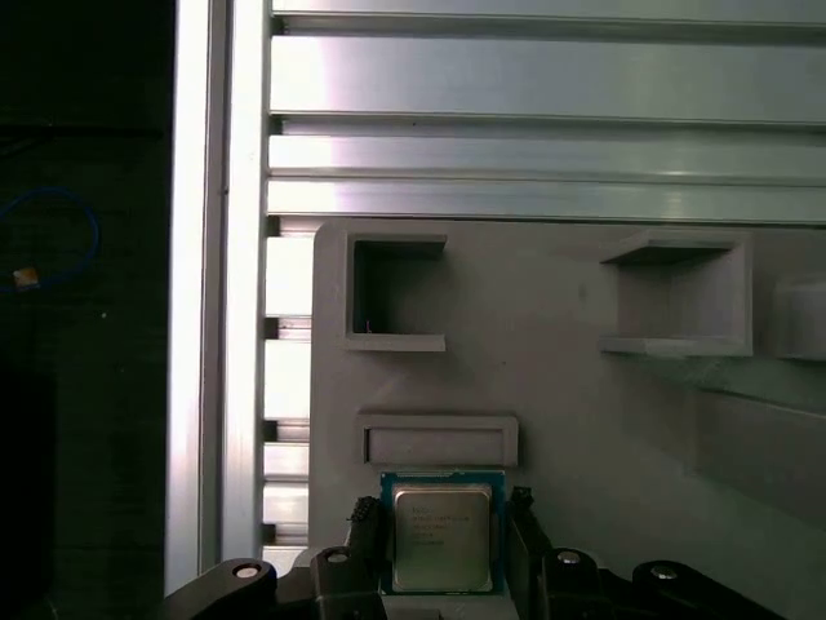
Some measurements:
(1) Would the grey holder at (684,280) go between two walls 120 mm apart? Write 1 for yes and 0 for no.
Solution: 1
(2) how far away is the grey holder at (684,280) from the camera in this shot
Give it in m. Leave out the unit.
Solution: 0.181
